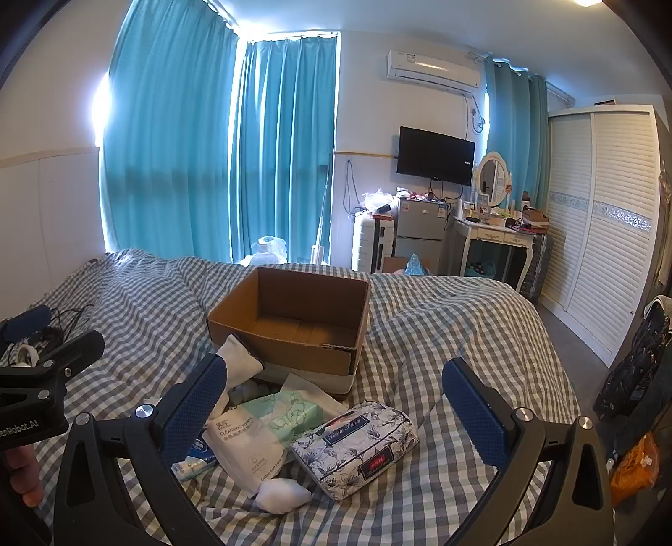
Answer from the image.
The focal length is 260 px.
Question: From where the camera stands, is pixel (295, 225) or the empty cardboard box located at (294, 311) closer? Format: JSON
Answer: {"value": "empty cardboard box located at (294, 311)"}

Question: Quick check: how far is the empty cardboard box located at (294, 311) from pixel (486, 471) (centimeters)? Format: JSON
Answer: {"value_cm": 43.4}

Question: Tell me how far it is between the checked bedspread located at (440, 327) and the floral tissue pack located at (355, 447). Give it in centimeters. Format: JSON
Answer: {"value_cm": 29.9}

